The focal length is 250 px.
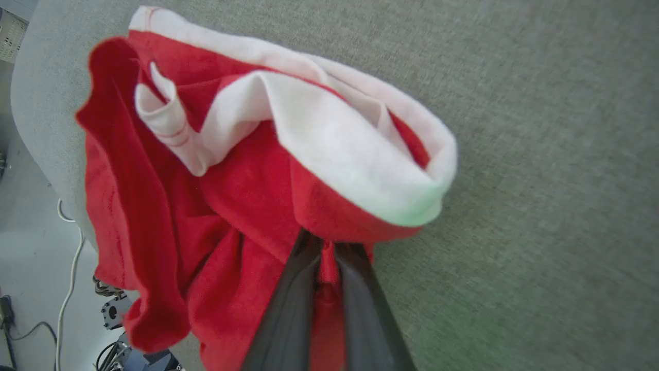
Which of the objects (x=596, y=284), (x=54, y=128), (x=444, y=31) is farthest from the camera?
(x=54, y=128)

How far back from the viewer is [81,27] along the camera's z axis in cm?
23.2

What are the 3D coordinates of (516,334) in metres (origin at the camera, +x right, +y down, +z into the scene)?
(0.072, 0.057, 0.094)

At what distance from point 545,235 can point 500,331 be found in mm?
41

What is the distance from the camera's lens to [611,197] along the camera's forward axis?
0.287 ft

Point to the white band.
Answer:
(340, 165)

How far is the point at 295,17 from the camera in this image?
140 millimetres

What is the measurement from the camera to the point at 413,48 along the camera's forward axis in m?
0.117

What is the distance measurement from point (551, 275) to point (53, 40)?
18.36 inches

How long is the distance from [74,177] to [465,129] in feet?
1.020

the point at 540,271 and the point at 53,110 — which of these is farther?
the point at 53,110

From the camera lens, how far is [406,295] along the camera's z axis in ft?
0.355

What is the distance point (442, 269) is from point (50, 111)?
15.12 inches

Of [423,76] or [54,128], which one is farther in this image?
[54,128]

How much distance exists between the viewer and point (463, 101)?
0.107 m

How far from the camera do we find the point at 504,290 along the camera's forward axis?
96 millimetres

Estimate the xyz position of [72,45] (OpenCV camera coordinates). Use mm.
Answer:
(-251, -138, 236)

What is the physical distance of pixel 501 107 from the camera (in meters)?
0.102
